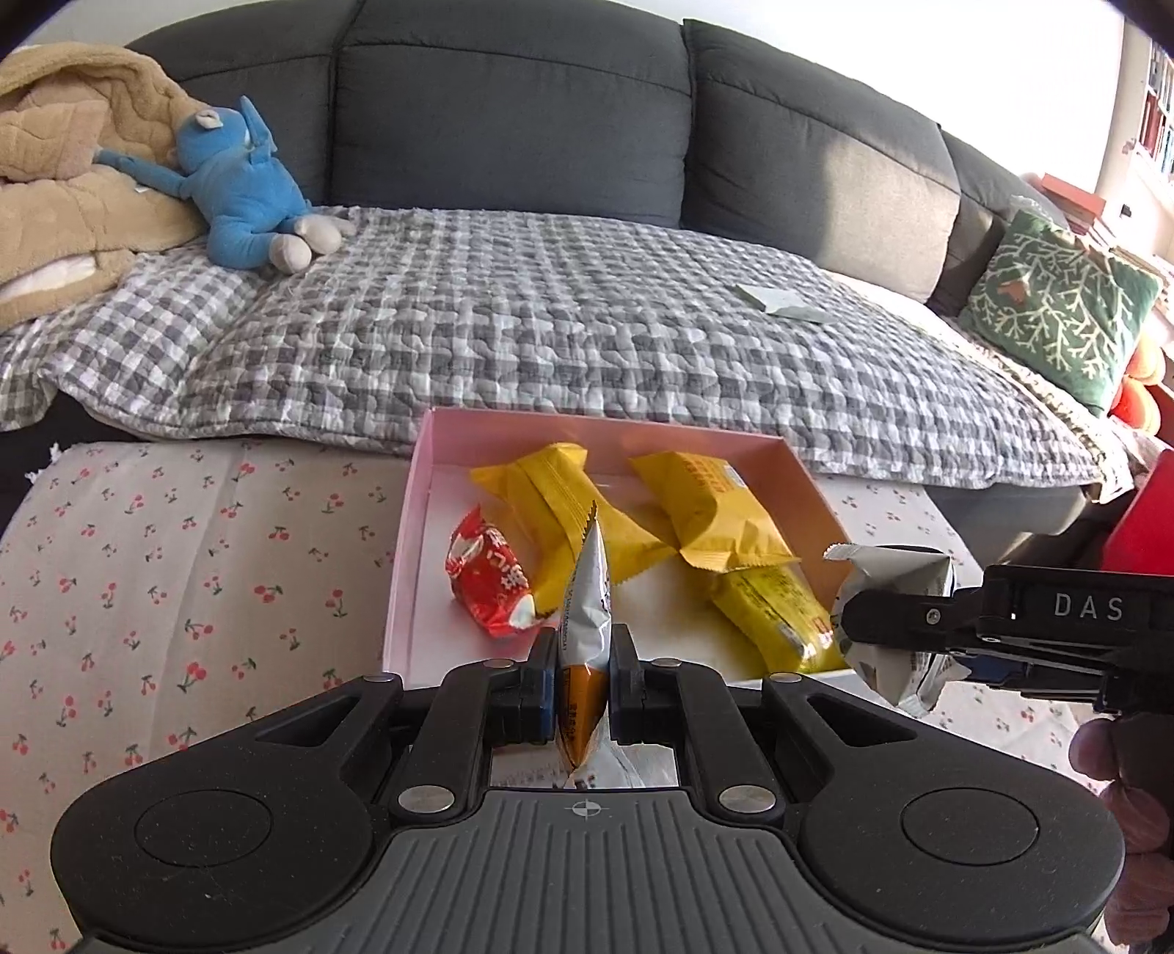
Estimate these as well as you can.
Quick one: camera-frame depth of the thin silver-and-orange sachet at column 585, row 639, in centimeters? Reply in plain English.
The depth of the thin silver-and-orange sachet at column 585, row 639 is 12.1 cm.
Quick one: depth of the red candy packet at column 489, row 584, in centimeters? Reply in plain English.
The depth of the red candy packet at column 489, row 584 is 26.0 cm.
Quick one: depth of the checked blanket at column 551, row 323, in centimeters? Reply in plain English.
The depth of the checked blanket at column 551, row 323 is 41.1 cm.
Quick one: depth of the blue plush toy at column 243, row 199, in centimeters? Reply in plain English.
The depth of the blue plush toy at column 243, row 199 is 47.0 cm.
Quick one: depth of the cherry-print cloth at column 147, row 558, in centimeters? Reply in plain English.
The depth of the cherry-print cloth at column 147, row 558 is 25.0 cm.
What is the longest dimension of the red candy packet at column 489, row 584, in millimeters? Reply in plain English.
End to end, the red candy packet at column 489, row 584 spans about 60 mm.
